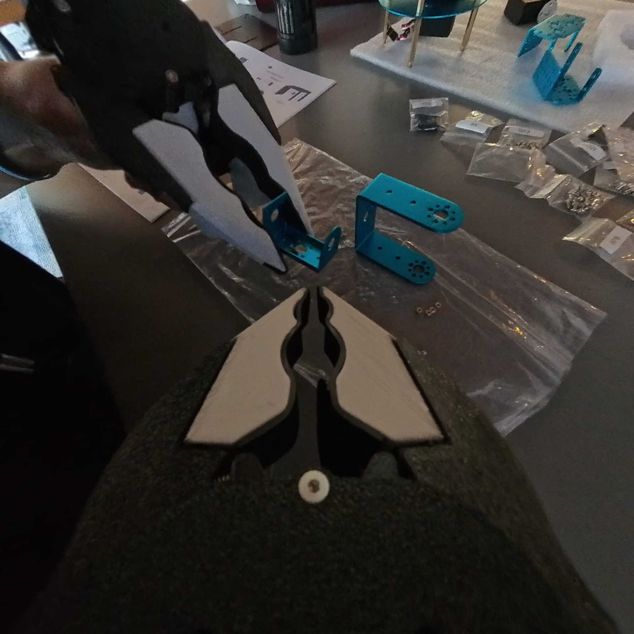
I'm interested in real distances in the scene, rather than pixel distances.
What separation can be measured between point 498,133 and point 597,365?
9.29 inches

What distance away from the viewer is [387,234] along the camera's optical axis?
0.739 feet

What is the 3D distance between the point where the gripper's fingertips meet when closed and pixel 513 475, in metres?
0.115

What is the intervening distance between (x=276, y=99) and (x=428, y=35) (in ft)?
0.658

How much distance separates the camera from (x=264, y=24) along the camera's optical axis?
422 millimetres

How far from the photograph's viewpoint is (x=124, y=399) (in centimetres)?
18.6

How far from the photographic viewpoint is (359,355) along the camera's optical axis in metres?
0.089

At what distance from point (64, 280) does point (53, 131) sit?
0.126m

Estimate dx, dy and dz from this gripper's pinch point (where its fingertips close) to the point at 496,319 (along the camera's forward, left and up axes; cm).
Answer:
(3.3, -12.6, -1.7)

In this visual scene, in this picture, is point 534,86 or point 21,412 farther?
point 534,86

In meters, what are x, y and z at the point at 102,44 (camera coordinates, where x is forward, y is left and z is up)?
(0.122, 0.098, 0.125)

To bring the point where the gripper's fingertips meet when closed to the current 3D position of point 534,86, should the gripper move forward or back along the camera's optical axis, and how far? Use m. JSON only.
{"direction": "forward", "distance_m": 0.133}

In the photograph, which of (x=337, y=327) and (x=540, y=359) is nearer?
(x=337, y=327)

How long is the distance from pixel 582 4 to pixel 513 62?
0.542ft

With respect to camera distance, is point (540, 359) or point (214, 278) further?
point (214, 278)

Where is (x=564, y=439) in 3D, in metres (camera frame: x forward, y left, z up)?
(0.151, -0.140, -0.070)

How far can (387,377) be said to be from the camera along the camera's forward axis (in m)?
0.080

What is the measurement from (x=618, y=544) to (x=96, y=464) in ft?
0.936

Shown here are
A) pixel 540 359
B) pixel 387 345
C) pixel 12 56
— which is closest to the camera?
pixel 387 345

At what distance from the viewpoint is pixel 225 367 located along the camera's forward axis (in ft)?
0.277

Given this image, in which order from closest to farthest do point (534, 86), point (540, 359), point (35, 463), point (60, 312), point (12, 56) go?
point (35, 463) < point (540, 359) < point (60, 312) < point (534, 86) < point (12, 56)

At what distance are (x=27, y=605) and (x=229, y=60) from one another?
295 millimetres

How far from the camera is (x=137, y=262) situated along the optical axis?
23.9cm

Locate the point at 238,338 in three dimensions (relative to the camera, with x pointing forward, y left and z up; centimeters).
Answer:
(9.7, 2.8, -0.8)

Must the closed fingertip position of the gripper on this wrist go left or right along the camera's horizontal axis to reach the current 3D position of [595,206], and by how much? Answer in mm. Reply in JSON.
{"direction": "right", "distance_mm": 225}

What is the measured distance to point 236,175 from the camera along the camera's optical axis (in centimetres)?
19.0

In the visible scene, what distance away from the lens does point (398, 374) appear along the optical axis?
81 millimetres
